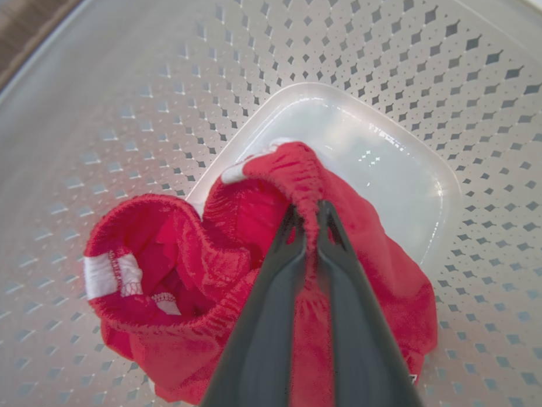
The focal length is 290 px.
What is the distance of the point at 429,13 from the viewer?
0.13 meters

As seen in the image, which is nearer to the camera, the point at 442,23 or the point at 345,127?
the point at 442,23

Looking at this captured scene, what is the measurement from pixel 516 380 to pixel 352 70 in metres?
0.21

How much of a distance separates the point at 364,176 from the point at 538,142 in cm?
11.6

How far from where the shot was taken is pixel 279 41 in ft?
0.52

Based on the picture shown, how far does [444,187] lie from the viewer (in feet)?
0.74

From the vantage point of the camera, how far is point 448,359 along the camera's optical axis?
0.17 meters

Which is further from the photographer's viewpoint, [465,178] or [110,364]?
[465,178]

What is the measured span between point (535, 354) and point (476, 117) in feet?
0.45

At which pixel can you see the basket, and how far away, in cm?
(455,80), 15.3 cm

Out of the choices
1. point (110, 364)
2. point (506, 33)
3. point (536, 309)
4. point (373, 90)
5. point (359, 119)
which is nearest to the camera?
point (506, 33)

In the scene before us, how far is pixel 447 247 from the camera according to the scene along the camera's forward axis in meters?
0.22

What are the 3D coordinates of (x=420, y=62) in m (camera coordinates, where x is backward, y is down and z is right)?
(-0.158, -0.084, 0.089)

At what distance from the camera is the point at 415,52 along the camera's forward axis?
0.503 feet

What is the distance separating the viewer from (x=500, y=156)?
0.558ft

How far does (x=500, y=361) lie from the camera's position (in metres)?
0.14

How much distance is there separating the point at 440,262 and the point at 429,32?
17.0 centimetres

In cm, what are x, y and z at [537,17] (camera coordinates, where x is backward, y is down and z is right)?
(-10.1, -7.8, 11.1)
